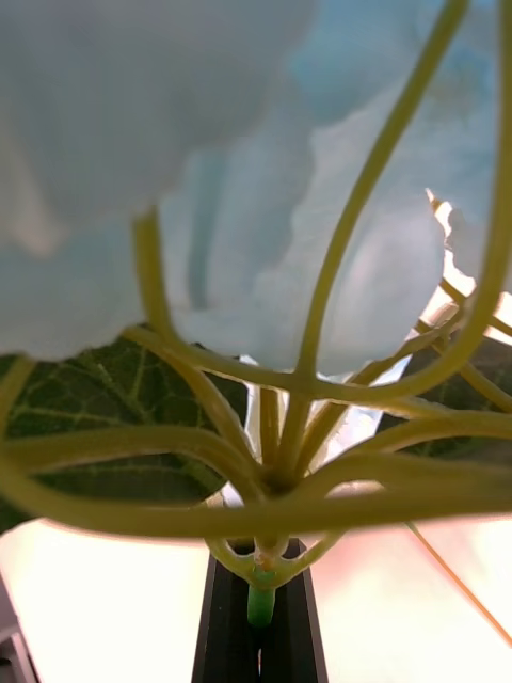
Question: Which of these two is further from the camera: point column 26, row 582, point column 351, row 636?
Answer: Point column 26, row 582 is farther.

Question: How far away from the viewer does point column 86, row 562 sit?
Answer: I'd estimate 0.403 m.

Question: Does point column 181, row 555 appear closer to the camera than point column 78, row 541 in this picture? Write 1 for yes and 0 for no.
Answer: 1

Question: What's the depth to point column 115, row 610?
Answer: Close to 0.373 m.

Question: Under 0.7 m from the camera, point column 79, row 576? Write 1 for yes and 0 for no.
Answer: 1

